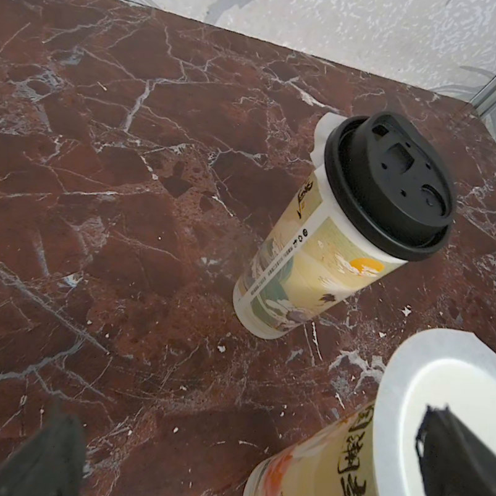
With the gripper opened to 2 inches, will the black lid at 386,172 fit between the fingers?
no

Estimate the camera's range to the black lid at 386,172.
around 8.9 inches

